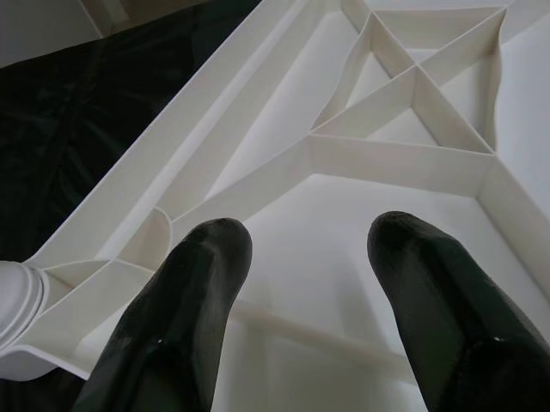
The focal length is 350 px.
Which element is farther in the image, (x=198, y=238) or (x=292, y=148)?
(x=292, y=148)

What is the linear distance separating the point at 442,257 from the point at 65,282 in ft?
0.524

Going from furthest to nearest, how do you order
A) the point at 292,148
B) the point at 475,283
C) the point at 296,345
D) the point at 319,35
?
the point at 319,35 > the point at 292,148 > the point at 296,345 > the point at 475,283

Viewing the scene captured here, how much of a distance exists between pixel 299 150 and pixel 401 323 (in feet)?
0.363

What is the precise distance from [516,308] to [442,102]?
140mm

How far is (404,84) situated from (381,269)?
0.436ft

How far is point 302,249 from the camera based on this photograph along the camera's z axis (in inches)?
6.12

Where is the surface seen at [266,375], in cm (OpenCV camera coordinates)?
(-0.4, 6.0, 12.3)

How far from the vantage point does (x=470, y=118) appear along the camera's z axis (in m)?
0.178

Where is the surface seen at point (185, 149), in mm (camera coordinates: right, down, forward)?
(-57, -34, 216)

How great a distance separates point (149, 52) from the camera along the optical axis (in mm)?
340

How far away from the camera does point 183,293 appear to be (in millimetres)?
63

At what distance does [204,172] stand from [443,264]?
0.517 feet

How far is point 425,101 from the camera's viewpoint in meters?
0.186

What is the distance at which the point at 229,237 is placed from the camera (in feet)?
0.290

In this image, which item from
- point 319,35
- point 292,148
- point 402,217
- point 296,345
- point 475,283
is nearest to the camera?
point 475,283

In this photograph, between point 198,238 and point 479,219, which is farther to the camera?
point 479,219

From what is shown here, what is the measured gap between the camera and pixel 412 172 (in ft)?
0.533

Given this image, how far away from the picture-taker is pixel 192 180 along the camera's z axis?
0.199 m

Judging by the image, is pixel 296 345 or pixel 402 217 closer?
pixel 402 217

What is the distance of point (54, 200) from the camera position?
0.236 metres

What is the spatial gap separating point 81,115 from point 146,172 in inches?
5.92

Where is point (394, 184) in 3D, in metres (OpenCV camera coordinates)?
(0.056, -0.010, 0.169)
